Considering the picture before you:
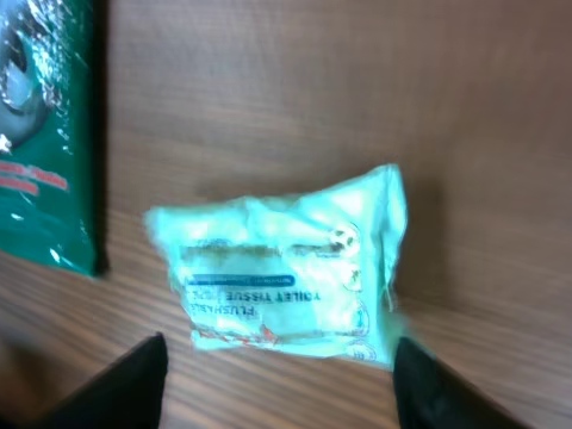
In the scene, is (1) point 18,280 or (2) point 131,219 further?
(1) point 18,280

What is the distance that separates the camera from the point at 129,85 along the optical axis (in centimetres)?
19.9

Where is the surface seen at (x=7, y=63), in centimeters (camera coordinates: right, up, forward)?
(-14.9, 8.1, 20.3)

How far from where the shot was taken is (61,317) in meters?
0.271

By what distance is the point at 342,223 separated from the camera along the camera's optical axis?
0.428ft

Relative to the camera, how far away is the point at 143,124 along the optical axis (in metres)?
0.202

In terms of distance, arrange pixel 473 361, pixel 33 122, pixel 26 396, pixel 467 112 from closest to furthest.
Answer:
pixel 467 112, pixel 473 361, pixel 33 122, pixel 26 396

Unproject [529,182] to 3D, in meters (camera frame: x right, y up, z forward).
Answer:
(0.088, 0.011, 0.140)

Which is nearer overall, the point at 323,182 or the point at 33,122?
the point at 323,182

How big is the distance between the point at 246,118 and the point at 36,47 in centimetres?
11.9

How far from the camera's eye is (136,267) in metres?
0.229

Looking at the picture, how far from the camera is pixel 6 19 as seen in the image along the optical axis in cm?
19.7

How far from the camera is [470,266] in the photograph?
6.10 inches

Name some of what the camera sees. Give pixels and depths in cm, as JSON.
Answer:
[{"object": "pale green tissue pack", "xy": [284, 280], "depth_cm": 13.9}]

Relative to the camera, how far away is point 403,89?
14.9 cm

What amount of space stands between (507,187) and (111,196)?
0.200 metres

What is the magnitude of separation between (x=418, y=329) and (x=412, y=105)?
3.74 inches

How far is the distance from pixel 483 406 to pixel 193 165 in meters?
0.165
